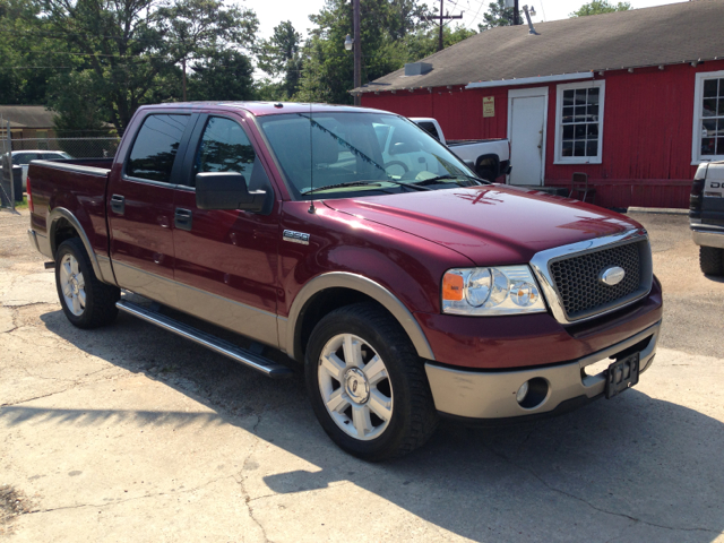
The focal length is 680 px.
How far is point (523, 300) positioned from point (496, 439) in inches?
44.0

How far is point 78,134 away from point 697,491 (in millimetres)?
42679

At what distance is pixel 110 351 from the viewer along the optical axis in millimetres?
5543

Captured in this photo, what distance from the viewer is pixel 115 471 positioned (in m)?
3.57

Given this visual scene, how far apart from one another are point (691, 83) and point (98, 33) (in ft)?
134

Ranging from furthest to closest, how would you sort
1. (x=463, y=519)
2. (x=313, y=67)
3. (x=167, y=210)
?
1. (x=313, y=67)
2. (x=167, y=210)
3. (x=463, y=519)

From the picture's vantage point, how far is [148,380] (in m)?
4.89

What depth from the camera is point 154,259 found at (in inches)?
192

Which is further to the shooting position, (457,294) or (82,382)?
(82,382)

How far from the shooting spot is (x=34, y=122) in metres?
50.9

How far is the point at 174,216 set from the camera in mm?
4609

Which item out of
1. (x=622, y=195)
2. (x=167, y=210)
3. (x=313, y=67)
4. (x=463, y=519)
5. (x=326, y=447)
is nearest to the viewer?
(x=463, y=519)

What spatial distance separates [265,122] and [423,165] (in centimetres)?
110

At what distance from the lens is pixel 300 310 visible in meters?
3.78

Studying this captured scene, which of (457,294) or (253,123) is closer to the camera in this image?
(457,294)

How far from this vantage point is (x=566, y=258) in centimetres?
329

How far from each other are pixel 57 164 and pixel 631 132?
1262 centimetres

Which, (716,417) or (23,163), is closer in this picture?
(716,417)

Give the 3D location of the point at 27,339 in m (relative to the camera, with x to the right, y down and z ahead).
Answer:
(-2.88, 0.59, 5.85)

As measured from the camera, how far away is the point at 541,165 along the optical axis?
16828 mm

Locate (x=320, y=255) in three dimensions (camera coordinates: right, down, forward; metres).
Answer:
(-0.22, -0.09, 3.64)

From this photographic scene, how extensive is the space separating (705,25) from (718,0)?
80.3 inches

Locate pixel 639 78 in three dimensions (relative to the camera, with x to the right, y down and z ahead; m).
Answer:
(6.03, -4.18, 14.73)
